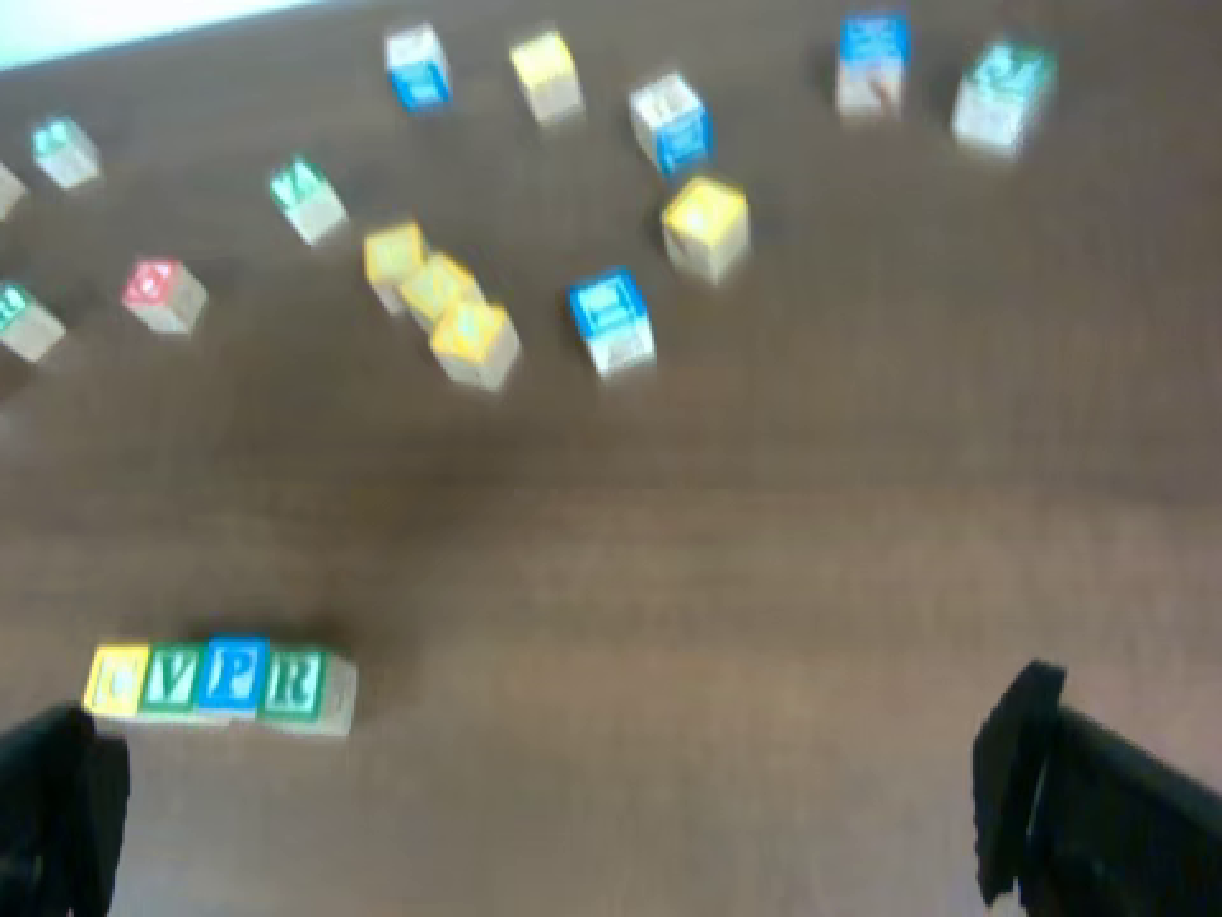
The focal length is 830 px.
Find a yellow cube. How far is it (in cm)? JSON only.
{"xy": [703, 220], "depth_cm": 39.5}
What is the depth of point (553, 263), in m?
0.448
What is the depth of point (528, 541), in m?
0.381
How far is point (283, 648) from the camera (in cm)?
35.6
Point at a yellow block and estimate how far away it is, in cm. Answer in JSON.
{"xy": [120, 661], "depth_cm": 37.6}
